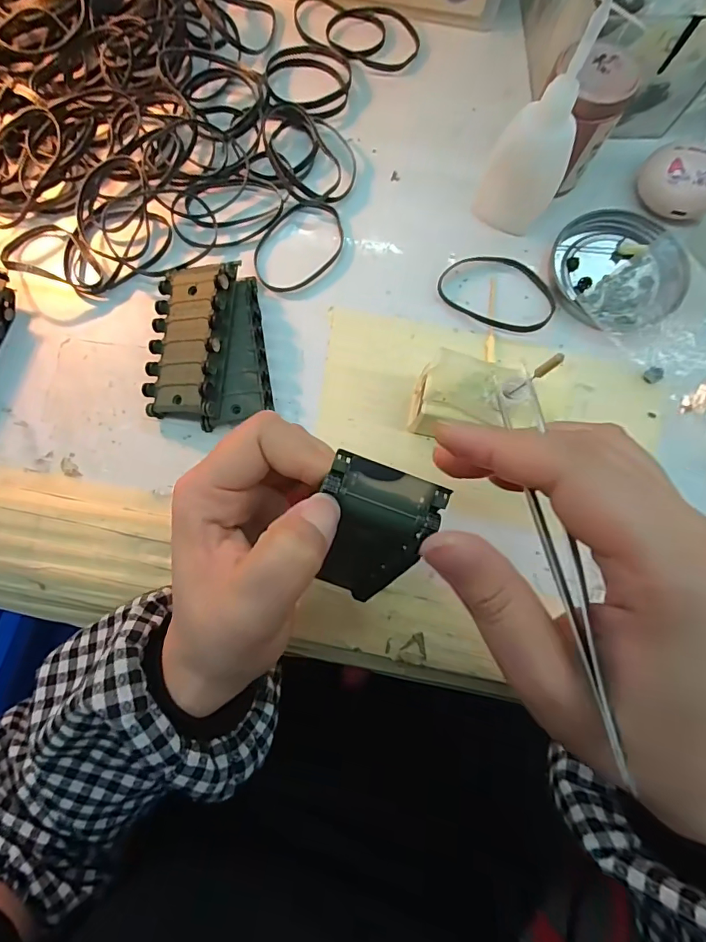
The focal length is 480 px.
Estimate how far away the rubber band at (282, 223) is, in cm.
30.4
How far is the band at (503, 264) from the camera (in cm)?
29.2
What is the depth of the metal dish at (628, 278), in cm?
29.0
